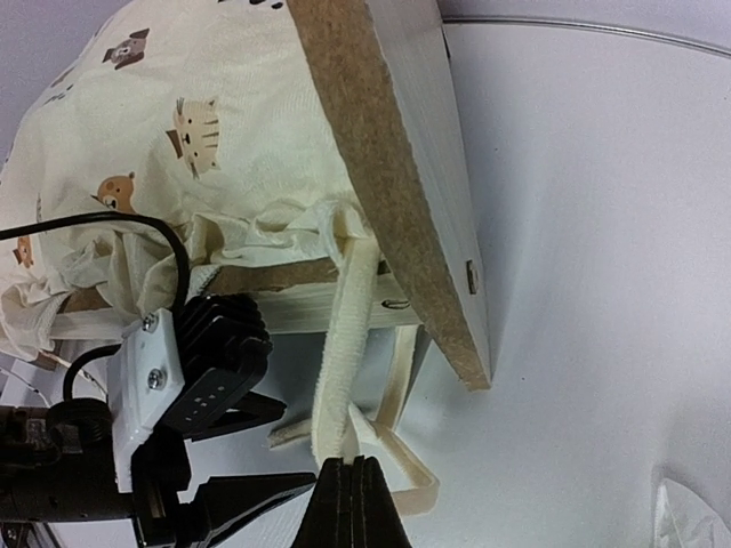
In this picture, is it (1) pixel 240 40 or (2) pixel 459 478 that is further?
(2) pixel 459 478

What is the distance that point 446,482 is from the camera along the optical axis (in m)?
0.188

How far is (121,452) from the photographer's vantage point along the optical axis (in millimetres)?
129

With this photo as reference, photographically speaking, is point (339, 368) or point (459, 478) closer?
point (339, 368)

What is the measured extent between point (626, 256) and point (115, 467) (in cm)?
29.3

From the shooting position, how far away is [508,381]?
201 millimetres

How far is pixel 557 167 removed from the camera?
0.248 m

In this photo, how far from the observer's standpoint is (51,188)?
16.8cm

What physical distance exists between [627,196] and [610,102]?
9.9 cm

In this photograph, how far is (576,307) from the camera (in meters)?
0.203

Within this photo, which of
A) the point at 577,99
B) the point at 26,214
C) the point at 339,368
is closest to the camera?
the point at 339,368

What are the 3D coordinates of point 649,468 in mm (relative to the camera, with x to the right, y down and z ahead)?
(151, 101, 147)

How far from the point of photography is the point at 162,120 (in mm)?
138

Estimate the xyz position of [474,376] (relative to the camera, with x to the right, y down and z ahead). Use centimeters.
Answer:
(5.6, 4.9, 17.9)

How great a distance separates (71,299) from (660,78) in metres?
0.475

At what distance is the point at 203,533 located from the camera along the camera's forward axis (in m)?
0.139

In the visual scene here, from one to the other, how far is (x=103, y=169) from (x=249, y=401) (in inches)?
5.78
